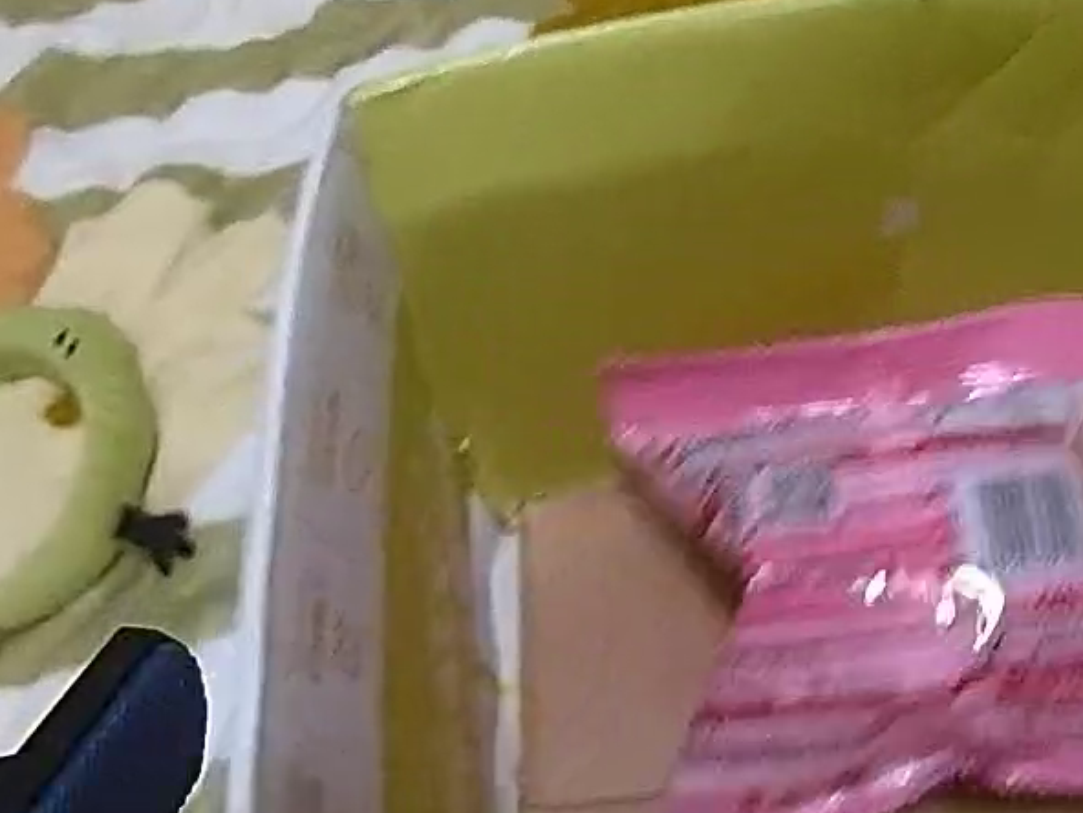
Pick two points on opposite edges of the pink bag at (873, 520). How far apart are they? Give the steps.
Actual span: about 11.4 cm
Endpoints: (854, 335), (904, 810)
Apparent span = sqrt((904 - 854)^2 + (810 - 335)^2) = 478 px
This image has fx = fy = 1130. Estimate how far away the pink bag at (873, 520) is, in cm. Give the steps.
Distance = focal length * actual span / apparent span = 1130 * 11.4 / 478 = 26.9 cm
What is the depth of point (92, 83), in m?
0.680
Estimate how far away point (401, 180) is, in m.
0.228
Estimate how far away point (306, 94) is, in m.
0.667
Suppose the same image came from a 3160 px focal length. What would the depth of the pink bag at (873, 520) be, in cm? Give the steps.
Distance = focal length * actual span / apparent span = 3160 * 11.4 / 478 = 75.4 cm
